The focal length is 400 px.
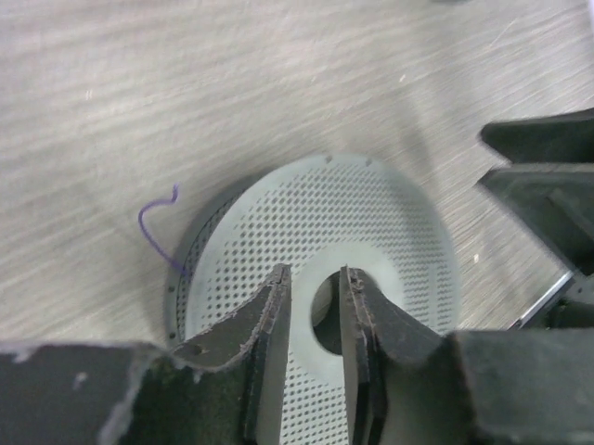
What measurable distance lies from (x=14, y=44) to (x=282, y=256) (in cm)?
18.6

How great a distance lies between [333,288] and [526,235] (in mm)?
311

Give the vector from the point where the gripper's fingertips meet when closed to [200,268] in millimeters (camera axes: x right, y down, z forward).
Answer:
(-57, 4, 58)

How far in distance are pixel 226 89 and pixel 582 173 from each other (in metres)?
0.225

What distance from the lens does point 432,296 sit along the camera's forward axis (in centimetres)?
27.9

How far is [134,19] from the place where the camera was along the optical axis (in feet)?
0.840

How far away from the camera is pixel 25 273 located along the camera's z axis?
0.758 ft

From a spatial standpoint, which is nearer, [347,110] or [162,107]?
[162,107]

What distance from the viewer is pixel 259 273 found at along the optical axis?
0.725 feet

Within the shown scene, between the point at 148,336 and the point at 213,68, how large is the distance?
18.2 centimetres

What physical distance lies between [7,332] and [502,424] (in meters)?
0.265

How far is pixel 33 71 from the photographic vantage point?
0.233 m

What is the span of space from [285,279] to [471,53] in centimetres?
37.8

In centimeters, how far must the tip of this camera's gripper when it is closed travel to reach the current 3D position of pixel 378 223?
11.9

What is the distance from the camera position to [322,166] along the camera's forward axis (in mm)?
240

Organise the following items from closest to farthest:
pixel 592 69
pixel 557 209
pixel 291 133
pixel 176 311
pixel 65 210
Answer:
1. pixel 557 209
2. pixel 65 210
3. pixel 176 311
4. pixel 291 133
5. pixel 592 69

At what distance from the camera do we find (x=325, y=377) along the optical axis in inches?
9.38

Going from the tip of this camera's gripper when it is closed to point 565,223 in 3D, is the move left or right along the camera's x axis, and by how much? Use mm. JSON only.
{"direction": "right", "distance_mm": 142}

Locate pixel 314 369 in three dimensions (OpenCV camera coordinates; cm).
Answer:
(1.0, 8.6, 23.5)

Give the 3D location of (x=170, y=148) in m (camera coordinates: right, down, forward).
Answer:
(-0.081, -0.048, 0.266)

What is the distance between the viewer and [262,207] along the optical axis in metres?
0.222

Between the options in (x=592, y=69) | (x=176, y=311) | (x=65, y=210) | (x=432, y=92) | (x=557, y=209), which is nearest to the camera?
(x=557, y=209)

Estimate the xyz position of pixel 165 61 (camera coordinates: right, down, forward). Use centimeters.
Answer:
(-8.4, -10.4, 26.4)

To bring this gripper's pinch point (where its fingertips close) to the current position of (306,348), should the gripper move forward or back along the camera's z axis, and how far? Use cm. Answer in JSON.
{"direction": "forward", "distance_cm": 8.4}

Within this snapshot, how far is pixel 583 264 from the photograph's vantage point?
8.38 inches

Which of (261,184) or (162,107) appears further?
(162,107)

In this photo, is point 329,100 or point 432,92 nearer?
point 329,100
